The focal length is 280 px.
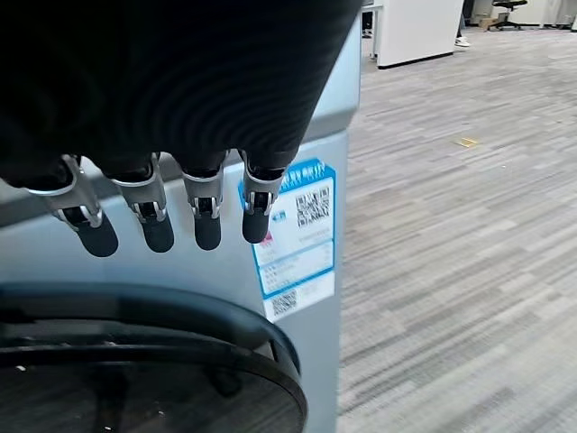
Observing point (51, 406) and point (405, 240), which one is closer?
point (51, 406)

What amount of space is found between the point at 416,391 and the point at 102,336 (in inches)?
26.09

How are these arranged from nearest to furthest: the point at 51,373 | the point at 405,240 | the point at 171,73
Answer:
1. the point at 171,73
2. the point at 51,373
3. the point at 405,240

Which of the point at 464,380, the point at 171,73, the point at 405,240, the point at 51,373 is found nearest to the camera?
the point at 171,73

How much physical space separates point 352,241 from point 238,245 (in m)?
0.762

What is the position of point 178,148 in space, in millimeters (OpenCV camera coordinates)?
(-20, -17, 58)

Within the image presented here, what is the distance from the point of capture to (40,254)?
0.522ft

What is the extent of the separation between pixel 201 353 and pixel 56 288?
0.095 m

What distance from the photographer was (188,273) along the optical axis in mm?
199

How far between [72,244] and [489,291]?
0.888 meters

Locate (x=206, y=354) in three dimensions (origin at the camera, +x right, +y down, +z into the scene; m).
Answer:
(-0.041, 0.073, 0.168)

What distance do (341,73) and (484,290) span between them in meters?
0.807

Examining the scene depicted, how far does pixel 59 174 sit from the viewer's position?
0.074m

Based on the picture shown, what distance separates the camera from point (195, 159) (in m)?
0.075

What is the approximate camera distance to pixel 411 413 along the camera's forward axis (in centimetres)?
57.6

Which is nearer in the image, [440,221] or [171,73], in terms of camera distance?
[171,73]

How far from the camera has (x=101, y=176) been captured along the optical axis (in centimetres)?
15.1

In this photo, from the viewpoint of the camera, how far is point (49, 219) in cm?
15.4

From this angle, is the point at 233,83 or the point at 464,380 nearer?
the point at 233,83

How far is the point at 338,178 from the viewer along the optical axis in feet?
0.671

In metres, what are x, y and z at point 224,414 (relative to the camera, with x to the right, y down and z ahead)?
(-0.037, 0.134, 0.208)

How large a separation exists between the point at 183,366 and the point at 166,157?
119 millimetres

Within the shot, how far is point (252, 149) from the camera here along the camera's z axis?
6.5 cm
